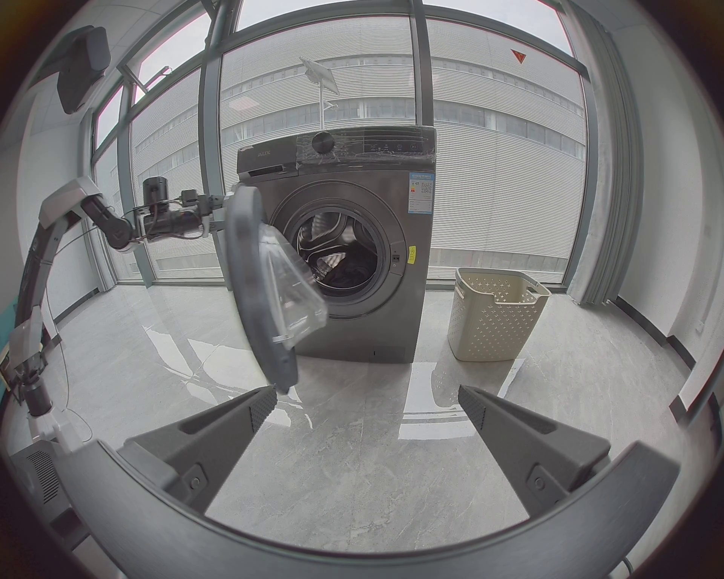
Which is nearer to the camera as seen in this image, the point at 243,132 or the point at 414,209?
the point at 414,209

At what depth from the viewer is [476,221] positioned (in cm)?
116.3

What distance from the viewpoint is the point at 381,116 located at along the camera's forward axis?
955 mm

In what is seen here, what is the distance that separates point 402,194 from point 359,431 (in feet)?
2.35

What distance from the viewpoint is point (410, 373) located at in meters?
0.74

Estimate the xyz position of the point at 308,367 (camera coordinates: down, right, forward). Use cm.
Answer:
(33.3, -23.2, 78.1)

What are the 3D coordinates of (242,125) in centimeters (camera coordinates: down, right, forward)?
(-116.6, -85.8, 99.3)

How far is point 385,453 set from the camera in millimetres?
471

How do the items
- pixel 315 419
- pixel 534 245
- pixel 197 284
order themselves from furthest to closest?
pixel 197 284 > pixel 534 245 > pixel 315 419

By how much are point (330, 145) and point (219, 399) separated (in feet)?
3.13

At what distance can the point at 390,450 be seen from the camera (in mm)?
480

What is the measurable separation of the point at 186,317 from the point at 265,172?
1.26 m

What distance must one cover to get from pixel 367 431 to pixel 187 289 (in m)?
2.02

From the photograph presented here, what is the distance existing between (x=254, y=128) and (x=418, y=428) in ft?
6.16

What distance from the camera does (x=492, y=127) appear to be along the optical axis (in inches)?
33.69

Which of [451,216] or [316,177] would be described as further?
[451,216]

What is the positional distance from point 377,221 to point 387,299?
25.0 centimetres

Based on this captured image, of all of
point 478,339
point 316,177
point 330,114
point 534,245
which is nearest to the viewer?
point 316,177

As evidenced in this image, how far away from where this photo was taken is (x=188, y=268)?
5.202 feet

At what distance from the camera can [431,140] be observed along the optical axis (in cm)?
40.7

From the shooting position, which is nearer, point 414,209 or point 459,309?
point 414,209

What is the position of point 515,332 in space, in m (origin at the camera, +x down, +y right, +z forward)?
(0.176, 0.624, 0.667)

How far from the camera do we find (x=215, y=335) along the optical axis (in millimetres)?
947
